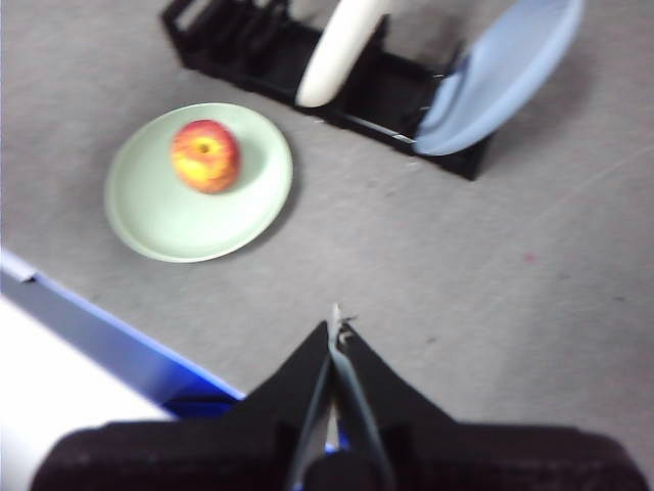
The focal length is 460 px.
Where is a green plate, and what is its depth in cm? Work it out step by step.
Position in the image: (171, 222)
Edges: (106, 182), (290, 182)
Apparent size = 290 - 106 = 184 px
Real size ≈ 20.0 cm
Distance from the camera = focal length * real size / apparent size = 460 * 20.0 / 184 = 50.0 cm
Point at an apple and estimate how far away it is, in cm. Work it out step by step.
Position in the image: (205, 155)
Edges: (205, 120), (205, 192)
Apparent size = 192 - 120 = 72 px
Real size ≈ 7.4 cm
Distance from the camera = focal length * real size / apparent size = 460 * 7.4 / 72 = 47.3 cm
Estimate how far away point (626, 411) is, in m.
0.413
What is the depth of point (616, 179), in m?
0.500
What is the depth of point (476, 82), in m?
0.510
